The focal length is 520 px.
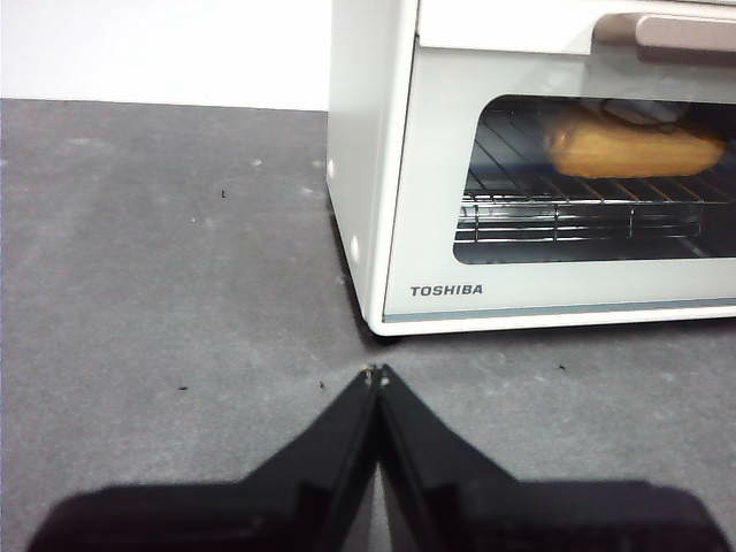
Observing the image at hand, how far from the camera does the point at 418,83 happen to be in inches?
8.50

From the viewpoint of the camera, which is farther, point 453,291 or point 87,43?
point 87,43

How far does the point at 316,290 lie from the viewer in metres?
0.364

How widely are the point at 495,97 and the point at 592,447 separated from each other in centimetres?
18.1

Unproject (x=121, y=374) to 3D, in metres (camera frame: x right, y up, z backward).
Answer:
(-0.138, -0.053, -0.284)

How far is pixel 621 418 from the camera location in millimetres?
288

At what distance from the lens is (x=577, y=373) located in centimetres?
31.6

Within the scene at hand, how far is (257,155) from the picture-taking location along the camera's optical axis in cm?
56.2

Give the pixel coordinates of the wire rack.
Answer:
[574,212]

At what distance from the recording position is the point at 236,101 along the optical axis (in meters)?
0.696

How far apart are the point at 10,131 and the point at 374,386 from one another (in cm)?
62.1

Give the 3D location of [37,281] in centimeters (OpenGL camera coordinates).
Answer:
(-22.3, -0.3, -34.5)

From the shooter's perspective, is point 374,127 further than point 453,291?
No

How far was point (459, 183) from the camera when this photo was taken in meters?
0.246

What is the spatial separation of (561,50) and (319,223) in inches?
10.47

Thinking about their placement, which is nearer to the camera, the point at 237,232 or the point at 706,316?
the point at 706,316

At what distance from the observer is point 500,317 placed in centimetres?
29.8

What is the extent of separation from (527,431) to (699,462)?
8.7cm
